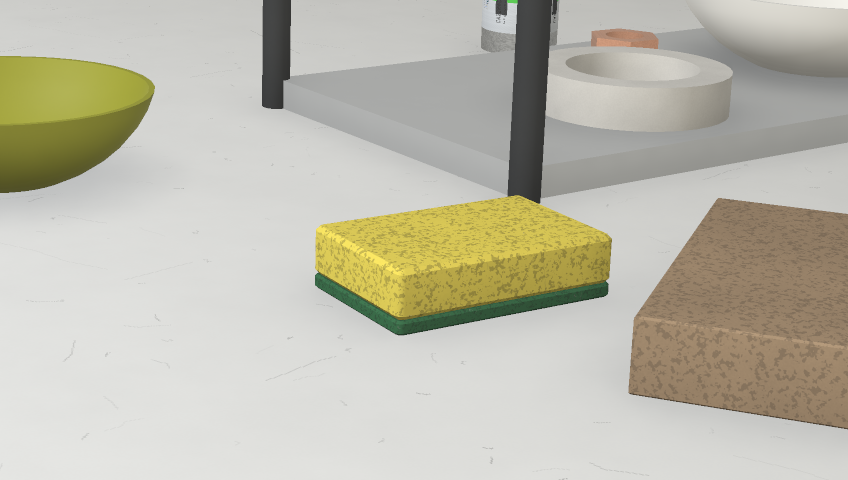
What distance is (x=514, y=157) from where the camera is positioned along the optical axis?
852mm

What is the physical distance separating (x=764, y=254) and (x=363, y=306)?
0.161 m

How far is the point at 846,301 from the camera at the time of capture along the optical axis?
646 millimetres

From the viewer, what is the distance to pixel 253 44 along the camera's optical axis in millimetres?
1212

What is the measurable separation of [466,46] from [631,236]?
0.442 m

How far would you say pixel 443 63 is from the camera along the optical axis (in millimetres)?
1091

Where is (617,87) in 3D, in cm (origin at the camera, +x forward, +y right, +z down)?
(93.4, 10.3, -8.1)

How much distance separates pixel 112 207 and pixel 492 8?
0.446 metres

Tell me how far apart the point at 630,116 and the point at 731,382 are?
0.341 metres

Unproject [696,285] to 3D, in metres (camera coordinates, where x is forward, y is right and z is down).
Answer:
(0.657, 0.102, 0.017)

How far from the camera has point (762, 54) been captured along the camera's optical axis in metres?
1.080

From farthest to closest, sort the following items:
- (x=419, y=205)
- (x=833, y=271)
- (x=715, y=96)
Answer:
(x=715, y=96) > (x=419, y=205) > (x=833, y=271)

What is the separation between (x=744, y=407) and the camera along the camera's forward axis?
0.618 meters

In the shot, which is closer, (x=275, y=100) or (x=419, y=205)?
(x=419, y=205)

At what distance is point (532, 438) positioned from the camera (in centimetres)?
59.2

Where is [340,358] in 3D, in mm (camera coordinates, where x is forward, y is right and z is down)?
(656, -31, 44)

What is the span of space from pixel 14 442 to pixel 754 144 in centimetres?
50.8

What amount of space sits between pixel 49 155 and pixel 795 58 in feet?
1.572

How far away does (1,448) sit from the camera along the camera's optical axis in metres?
0.569

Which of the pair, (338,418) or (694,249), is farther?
(694,249)

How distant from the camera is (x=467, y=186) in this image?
887mm

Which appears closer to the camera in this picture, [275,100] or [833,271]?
[833,271]

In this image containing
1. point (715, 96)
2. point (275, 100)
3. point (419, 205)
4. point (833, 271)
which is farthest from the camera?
point (275, 100)
